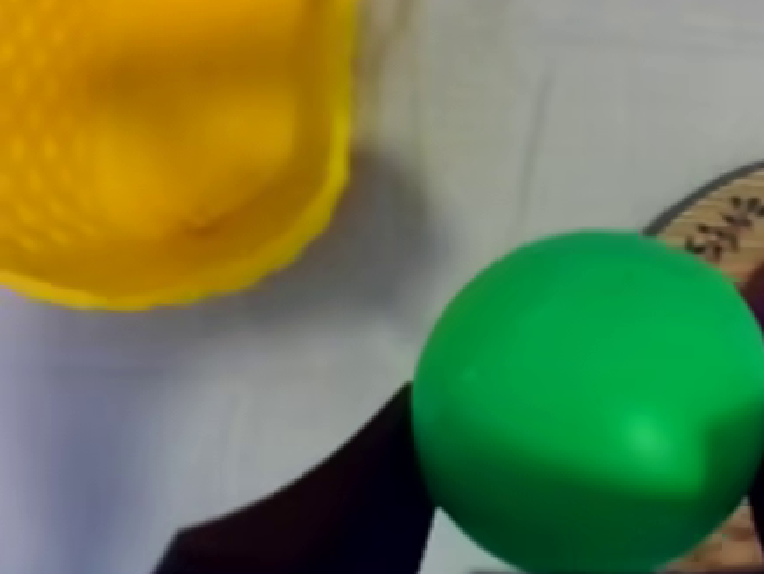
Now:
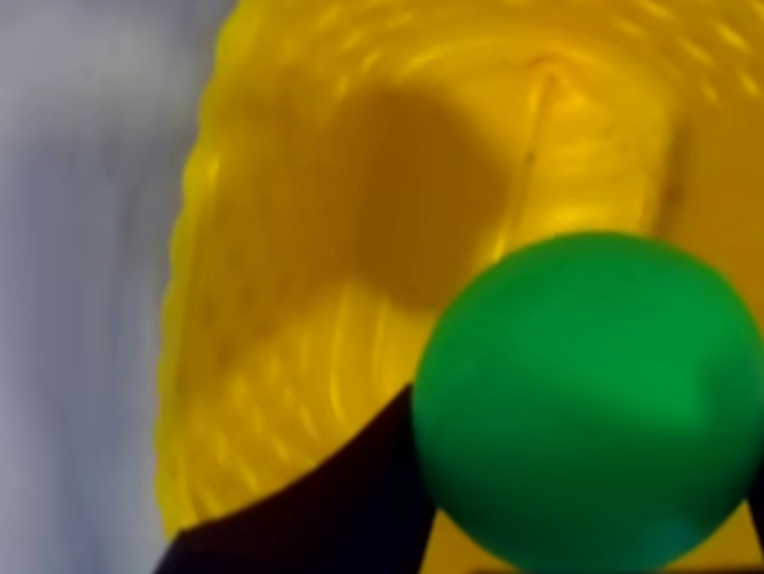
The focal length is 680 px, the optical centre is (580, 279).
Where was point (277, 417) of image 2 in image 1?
[39, 195]
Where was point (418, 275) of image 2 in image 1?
[146, 103]
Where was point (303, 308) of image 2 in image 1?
[65, 132]
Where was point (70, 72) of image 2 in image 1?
out of view
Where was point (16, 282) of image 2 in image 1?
out of view
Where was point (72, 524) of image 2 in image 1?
out of view
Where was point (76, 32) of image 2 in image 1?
out of view
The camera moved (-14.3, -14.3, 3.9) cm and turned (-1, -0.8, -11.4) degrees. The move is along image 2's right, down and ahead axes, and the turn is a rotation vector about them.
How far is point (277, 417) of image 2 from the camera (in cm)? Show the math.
Same point in image 1: (39, 195)
Lens distortion: too large to triangulate
Estimated depth ≈ 21.2 cm
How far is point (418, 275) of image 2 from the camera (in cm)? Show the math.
Same point in image 1: (146, 103)
Lens distortion: too large to triangulate
Estimated depth ≈ 26.4 cm
